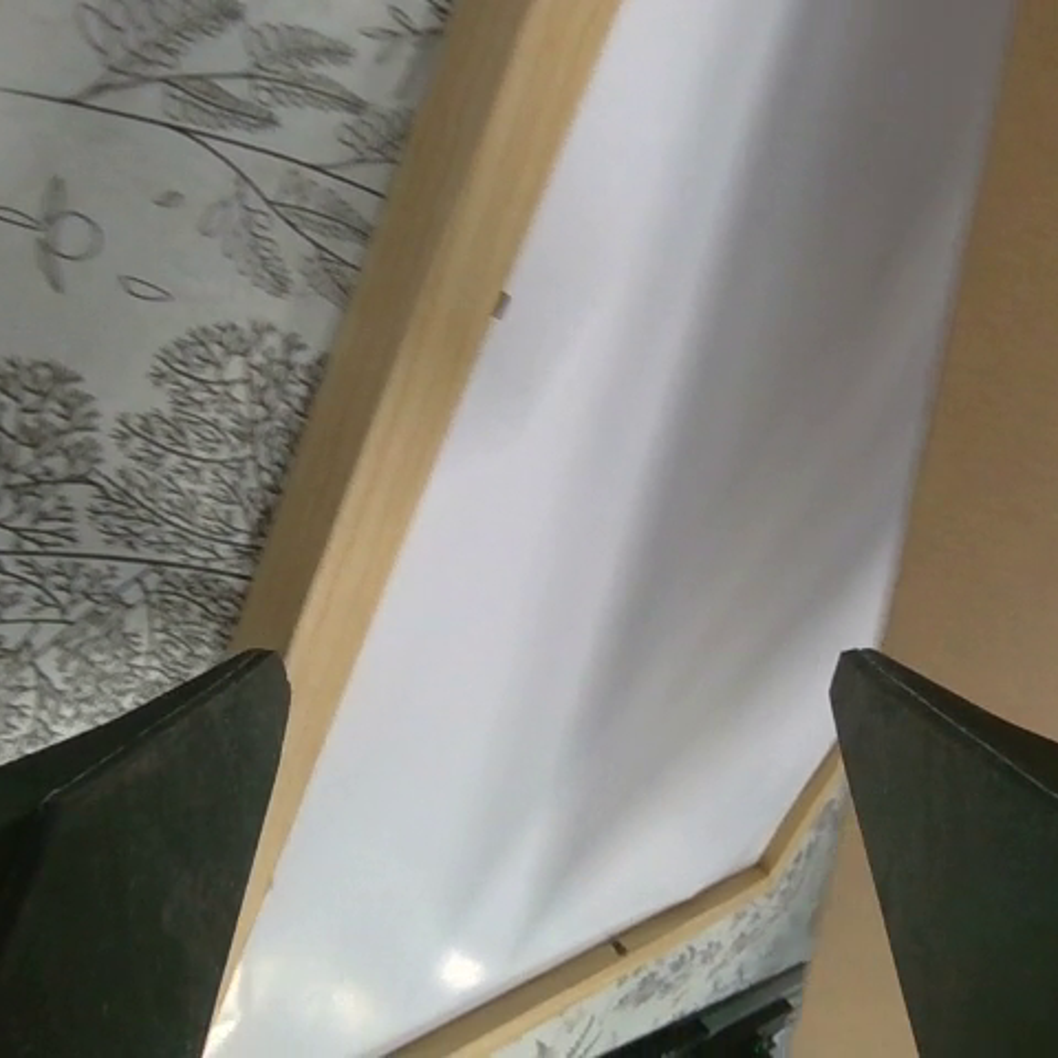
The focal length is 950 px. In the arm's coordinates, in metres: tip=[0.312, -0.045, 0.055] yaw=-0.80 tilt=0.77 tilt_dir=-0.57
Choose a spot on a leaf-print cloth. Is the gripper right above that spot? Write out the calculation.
Leaf-print cloth: pixel (5, 210)
Where the gripper would land: (410, 534)
Error right in the image ≈ -0.042 m
Error up in the image ≈ 0.070 m
Image right, in the arm's axes = (cos(yaw), sin(yaw)) = (cos(-0.80), sin(-0.80)) = (0.697, -0.717)
Image up, in the arm's axes = (-sin(yaw), cos(yaw)) = (0.717, 0.697)
Move = error right · image right + error up · image up = -0.042 · (0.697, -0.717) + 0.070 · (0.717, 0.697) = (0.021, 0.079) m
Goal = tip + move = (0.312, -0.045) + (0.021, 0.079) = (0.333, 0.034) m
Distance to move = √(0.021² + 0.079²) = 0.082 m
Lined up (within 0.02 m)? 0.082 ≥ 0.02, so no
